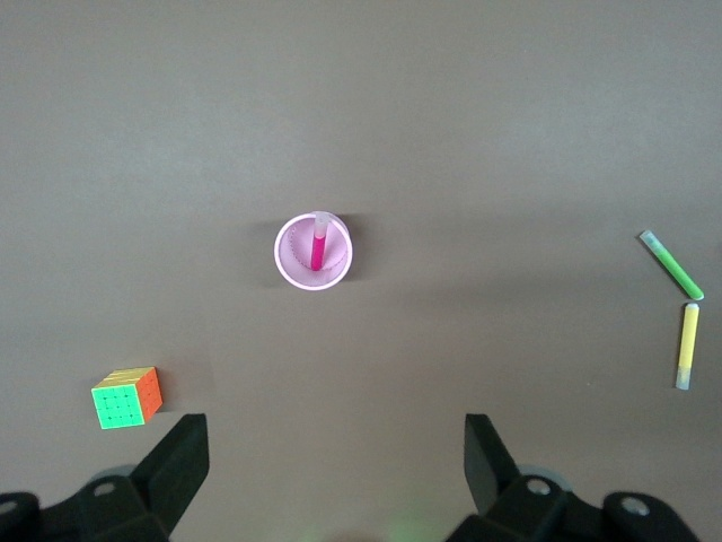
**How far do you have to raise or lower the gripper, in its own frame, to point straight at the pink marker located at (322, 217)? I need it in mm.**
Up: 99 mm.

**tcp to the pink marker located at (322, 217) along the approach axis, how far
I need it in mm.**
353 mm.

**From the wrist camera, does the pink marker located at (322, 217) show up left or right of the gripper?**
left

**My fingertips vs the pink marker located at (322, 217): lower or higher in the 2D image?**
Lower.

